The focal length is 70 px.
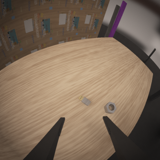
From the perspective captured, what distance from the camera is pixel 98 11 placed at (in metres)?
0.449

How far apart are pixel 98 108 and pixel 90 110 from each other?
0.026 m

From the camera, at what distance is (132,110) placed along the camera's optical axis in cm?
20.5

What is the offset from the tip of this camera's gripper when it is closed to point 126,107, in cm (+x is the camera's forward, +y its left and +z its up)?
(9.9, -15.7, -3.5)

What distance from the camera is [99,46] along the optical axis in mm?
408

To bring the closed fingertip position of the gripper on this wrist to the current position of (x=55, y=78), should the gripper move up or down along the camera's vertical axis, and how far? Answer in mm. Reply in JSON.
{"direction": "up", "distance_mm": 70}

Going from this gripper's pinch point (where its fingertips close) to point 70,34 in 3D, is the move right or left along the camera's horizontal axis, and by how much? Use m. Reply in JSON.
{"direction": "left", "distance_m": 0.093}

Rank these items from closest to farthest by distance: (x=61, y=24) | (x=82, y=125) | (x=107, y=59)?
1. (x=82, y=125)
2. (x=107, y=59)
3. (x=61, y=24)

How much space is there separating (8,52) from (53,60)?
1.328 ft

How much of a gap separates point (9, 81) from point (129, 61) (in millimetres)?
634

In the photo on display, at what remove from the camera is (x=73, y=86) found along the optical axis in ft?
0.757

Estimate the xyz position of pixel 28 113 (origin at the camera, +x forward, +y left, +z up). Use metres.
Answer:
(0.158, 0.150, -0.096)

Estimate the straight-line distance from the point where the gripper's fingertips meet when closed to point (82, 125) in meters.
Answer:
0.080

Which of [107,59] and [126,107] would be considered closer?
[126,107]

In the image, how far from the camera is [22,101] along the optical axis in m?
0.173

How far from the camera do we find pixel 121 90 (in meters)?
0.249

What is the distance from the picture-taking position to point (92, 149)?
0.422 ft

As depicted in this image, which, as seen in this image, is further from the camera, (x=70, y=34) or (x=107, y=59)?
(x=70, y=34)

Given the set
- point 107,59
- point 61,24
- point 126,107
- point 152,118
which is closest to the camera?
point 126,107

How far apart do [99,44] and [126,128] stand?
1.527ft

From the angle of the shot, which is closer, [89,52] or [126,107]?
[126,107]

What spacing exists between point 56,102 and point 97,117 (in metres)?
0.126

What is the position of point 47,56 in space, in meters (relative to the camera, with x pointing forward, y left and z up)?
(0.290, 0.145, 0.102)

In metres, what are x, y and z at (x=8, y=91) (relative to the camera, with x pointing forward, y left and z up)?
(0.174, 0.265, -0.042)

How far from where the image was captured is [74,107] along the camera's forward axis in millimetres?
193

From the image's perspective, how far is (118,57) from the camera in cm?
38.0

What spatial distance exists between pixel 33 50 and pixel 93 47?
0.441 metres
